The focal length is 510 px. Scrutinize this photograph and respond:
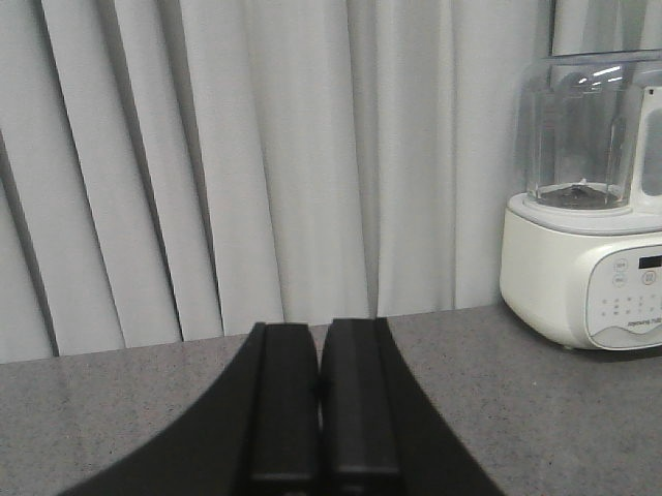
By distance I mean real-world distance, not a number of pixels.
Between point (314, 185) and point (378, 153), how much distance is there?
0.333 feet

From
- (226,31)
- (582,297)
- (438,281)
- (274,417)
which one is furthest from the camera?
(438,281)

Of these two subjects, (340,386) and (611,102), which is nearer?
(340,386)

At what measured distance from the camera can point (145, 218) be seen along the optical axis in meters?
0.709

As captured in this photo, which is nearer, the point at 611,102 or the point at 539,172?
the point at 611,102

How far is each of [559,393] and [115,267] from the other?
0.591 m

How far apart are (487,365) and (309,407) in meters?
0.628

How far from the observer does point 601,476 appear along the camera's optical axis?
47.4 centimetres

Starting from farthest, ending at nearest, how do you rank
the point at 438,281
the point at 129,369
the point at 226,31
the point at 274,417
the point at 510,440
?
the point at 438,281, the point at 129,369, the point at 226,31, the point at 510,440, the point at 274,417

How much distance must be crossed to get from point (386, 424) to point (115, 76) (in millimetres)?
685

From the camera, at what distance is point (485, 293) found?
2.626 feet

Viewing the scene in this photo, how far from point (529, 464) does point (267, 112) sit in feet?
1.742

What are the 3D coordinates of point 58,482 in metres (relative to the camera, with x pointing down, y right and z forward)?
(0.258, -0.264, 0.521)

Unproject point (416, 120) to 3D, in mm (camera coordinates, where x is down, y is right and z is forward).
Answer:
(-151, 137, 724)

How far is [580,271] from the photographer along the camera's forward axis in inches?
23.91

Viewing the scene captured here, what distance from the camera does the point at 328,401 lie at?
8.6cm

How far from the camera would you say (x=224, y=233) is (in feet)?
2.387

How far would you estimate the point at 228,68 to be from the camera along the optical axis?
67.1 cm

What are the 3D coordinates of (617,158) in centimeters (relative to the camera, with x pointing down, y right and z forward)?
(-8.7, 37.5, 64.9)

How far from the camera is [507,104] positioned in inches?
28.03

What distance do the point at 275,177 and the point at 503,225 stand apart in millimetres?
344

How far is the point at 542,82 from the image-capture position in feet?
2.072

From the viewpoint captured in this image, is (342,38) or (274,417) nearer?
(274,417)
